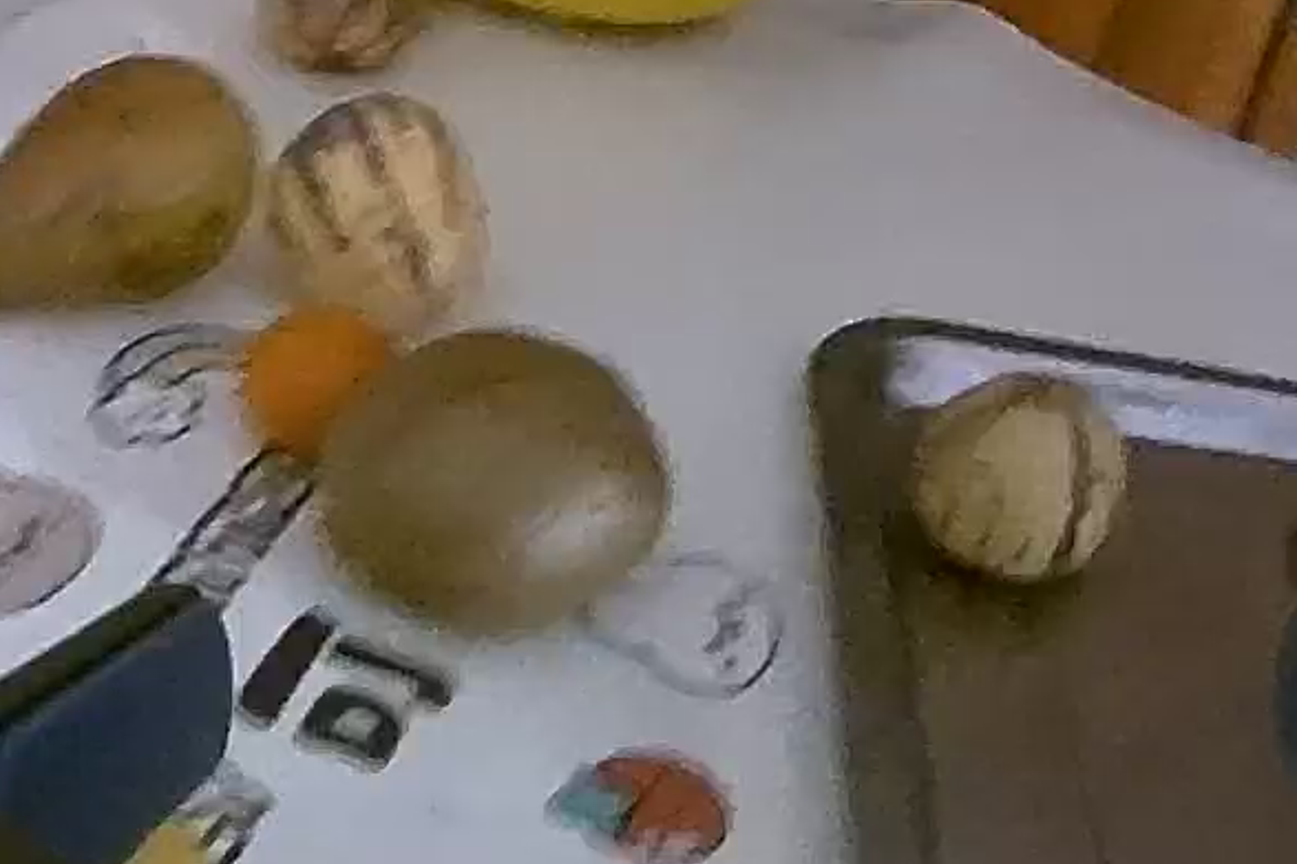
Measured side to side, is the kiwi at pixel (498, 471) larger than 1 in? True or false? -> true
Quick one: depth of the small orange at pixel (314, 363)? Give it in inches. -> 12.6 in
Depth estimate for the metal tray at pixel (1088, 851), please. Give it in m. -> 0.286 m
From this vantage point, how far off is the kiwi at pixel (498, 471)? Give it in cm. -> 28.2 cm
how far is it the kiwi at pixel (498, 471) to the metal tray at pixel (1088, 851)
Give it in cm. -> 13.1 cm
